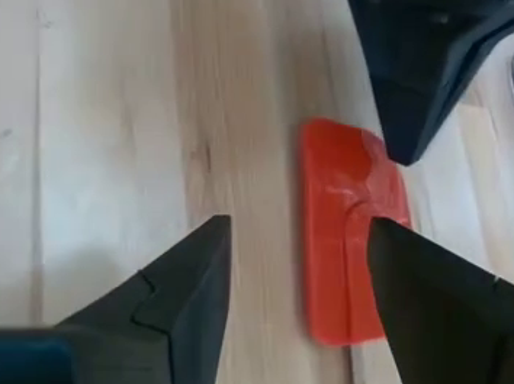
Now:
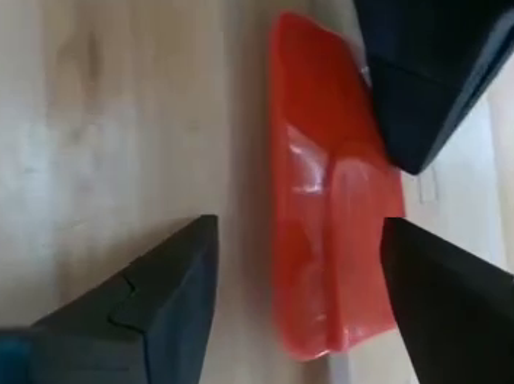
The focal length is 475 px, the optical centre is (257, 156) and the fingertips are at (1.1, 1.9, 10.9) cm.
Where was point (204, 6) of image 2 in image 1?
[267, 117]
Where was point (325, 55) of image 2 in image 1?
[348, 141]
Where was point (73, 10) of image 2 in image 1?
[196, 129]
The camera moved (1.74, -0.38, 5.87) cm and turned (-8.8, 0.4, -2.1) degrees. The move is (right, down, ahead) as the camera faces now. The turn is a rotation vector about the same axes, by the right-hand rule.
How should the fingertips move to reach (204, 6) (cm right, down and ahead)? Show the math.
In image 1: (267, 117)
Lens distortion: small
Without the rotation = (267, 117) rotated by (8.8, -0.4, 2.1) degrees = (267, 42)
Disparity in x = 267 - 204 = 63 px
Pixels from centre = 267 - 257 = 10 px
Depth = (focal length · move right - pixels from centre · move ahead) / disparity = (475 · 1.74 - 10 · 5.87) / 63 = (826.5 - 58.7) / 63 = 767.8 / 63 = 12.2 cm
Right of the camera = (x - centre x) · depth / focal length = (204 - 257) · 12.2 / 475 = -1.4 cm
Down from the camera = (y - centre y) · depth / focal length = (6 - 156) · 12.2 / 475 = -3.9 cm
Offset = (right, down, depth) - fingertips = (-1.4, -3.9, 12.2) - (1.1, 1.9, 10.9) = (-2.5, -5.8, 1.3) cm
Between the fingers? no
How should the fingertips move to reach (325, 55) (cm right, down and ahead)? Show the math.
In image 1: (348, 141)
Lens distortion: small
Without the rotation = (348, 141) rotated by (8.8, -0.4, 2.1) degrees = (348, 70)
Disparity in x = 348 - 325 = 23 px
Pixels from centre = 348 - 257 = 91 px
Depth = (focal length · move right - pixels from centre · move ahead) / disparity = (475 · 1.74 - 91 · 5.87) / 23 = (826.5 - 534.17) / 23 = 292.33 / 23 = 12.7 cm
Right of the camera = (x - centre x) · depth / focal length = (325 - 257) · 12.7 / 475 = 1.8 cm
Down from the camera = (y - centre y) · depth / focal length = (55 - 156) · 12.7 / 475 = -2.7 cm
Offset = (right, down, depth) - fingertips = (1.8, -2.7, 12.7) - (1.1, 1.9, 10.9) = (0.7, -4.6, 1.8) cm
Between the fingers? no
